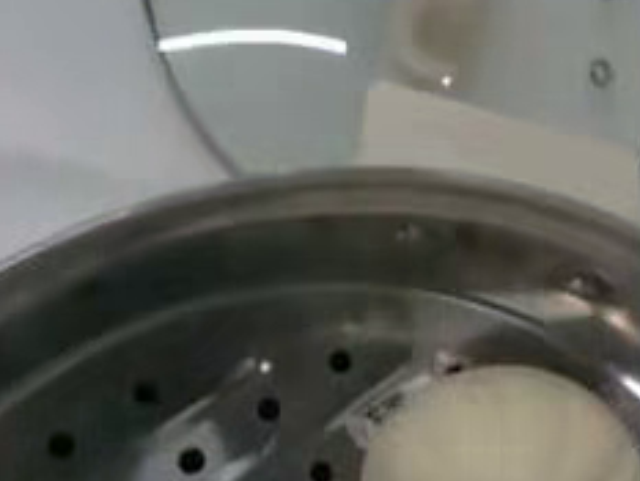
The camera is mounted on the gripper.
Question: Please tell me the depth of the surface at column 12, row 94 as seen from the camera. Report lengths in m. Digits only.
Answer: 0.446

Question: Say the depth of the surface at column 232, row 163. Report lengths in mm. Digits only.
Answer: 448

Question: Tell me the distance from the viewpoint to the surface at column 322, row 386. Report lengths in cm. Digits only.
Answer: 27.3

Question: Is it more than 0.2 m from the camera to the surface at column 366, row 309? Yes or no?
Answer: yes

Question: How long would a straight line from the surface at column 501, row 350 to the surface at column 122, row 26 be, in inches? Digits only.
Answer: 11.3

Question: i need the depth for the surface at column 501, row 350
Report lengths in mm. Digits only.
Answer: 259

